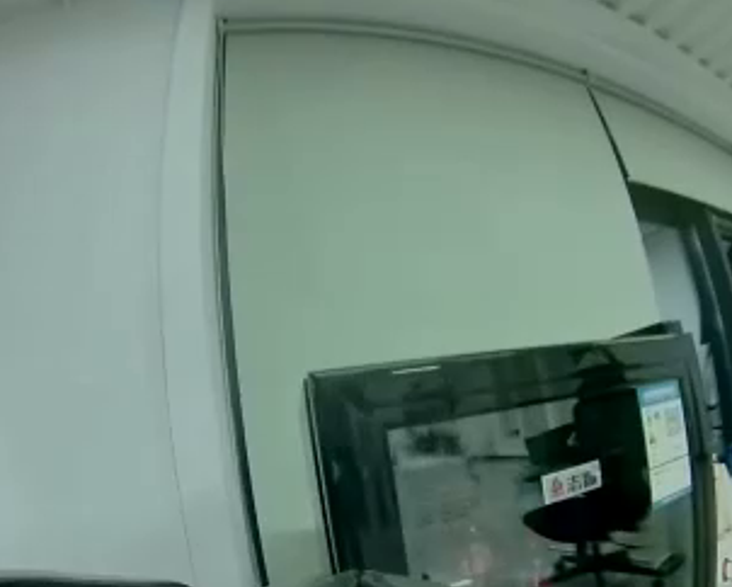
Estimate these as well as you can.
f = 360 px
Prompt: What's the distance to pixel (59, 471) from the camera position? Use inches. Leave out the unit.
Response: 24.2

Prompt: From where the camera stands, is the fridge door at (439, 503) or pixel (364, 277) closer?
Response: fridge door at (439, 503)

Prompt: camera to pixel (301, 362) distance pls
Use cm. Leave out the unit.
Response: 97.8

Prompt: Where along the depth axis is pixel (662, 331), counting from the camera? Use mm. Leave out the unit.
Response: 322

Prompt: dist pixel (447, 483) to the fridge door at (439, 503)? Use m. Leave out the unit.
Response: 0.014

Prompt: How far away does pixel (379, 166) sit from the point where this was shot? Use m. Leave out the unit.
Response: 1.288

